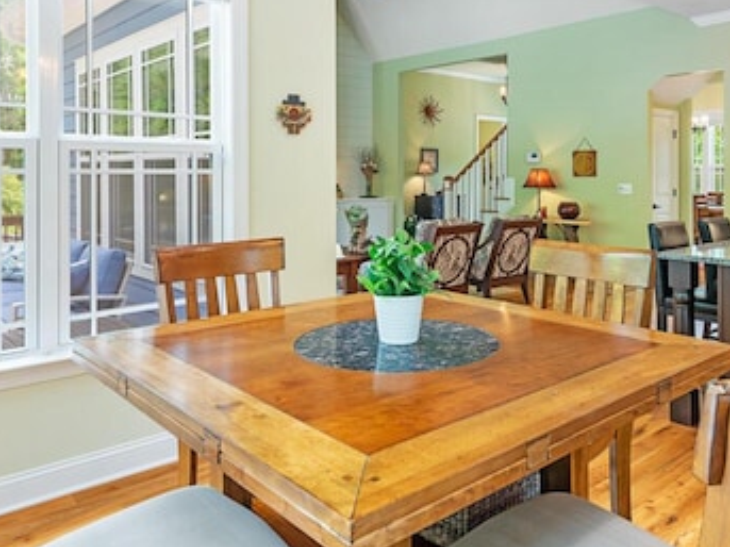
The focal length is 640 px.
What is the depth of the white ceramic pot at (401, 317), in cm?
156.8
